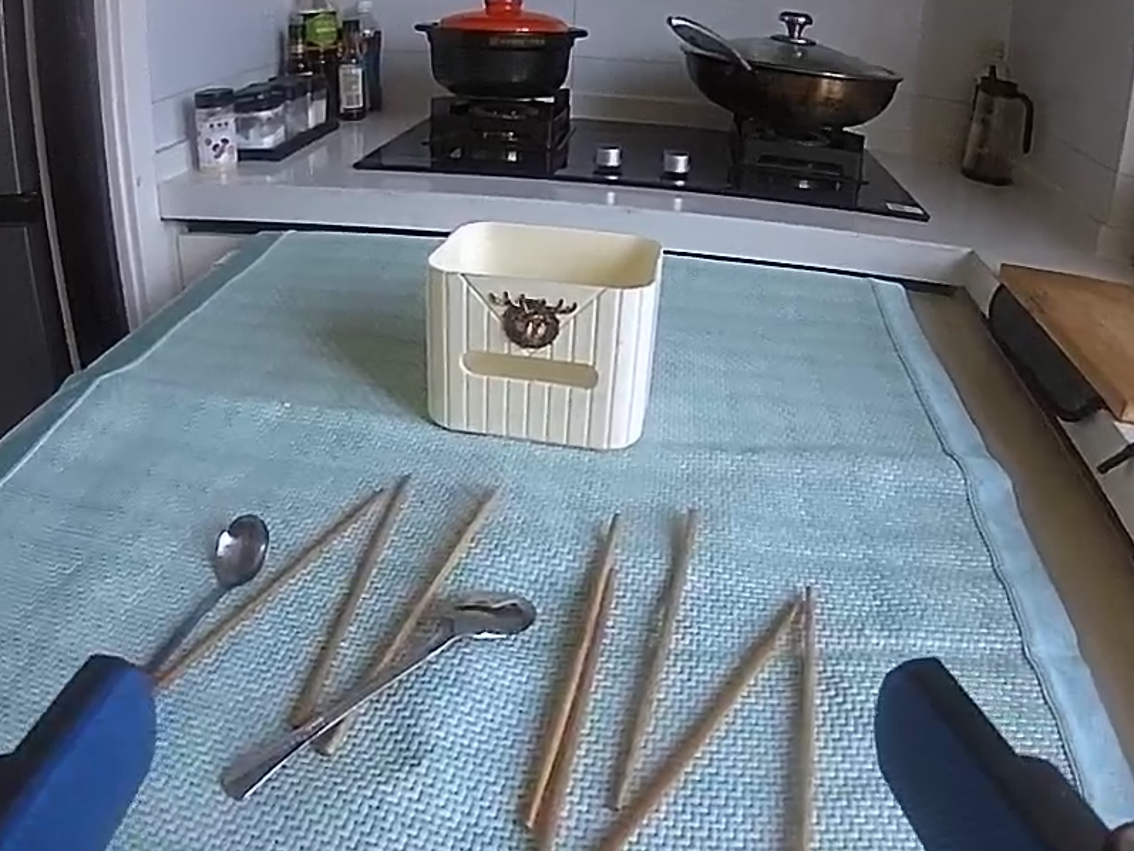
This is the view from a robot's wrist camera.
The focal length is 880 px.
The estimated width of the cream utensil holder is sixteen centimetres.
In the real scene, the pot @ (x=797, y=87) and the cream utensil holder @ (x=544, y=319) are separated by sixty-eight centimetres, point to point.
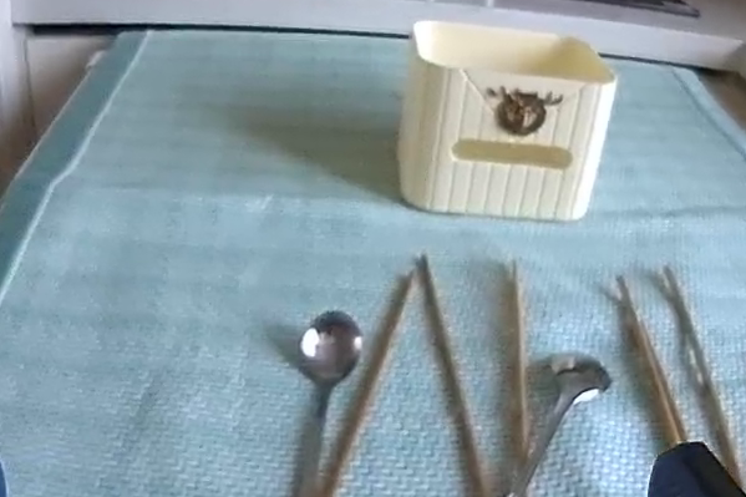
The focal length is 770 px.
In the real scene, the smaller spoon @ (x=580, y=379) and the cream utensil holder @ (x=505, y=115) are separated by twenty-two centimetres, point to point.
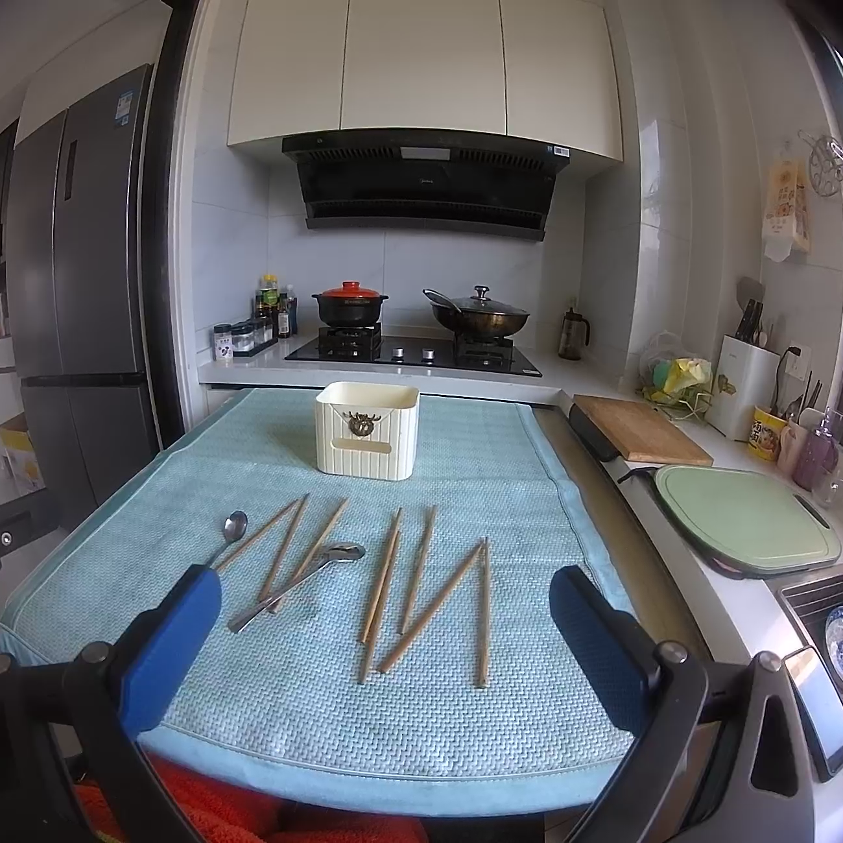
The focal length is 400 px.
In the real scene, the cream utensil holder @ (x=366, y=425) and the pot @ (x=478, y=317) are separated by sixty-seven centimetres, point to point.
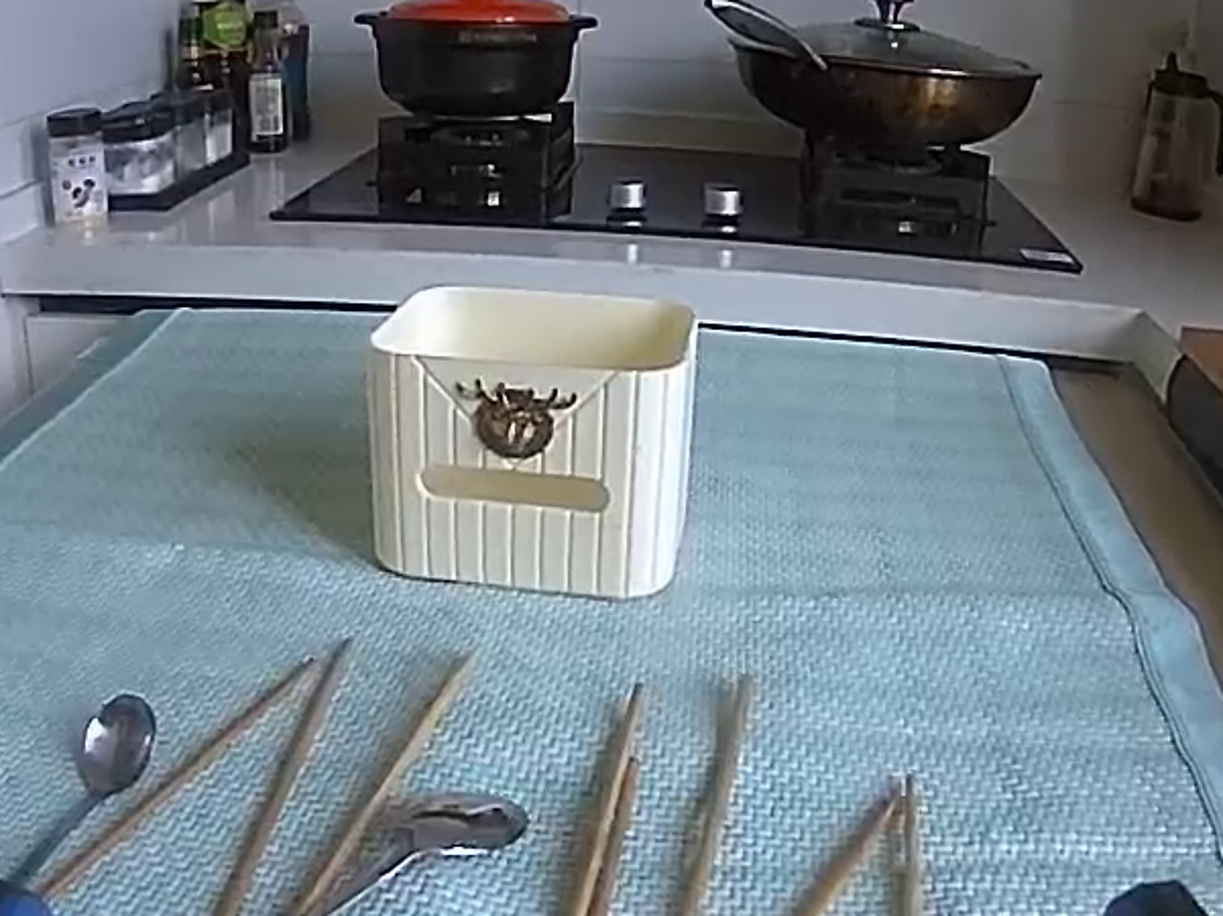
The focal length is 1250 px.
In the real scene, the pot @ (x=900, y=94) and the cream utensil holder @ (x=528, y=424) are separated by sixty-nine centimetres, point to point.
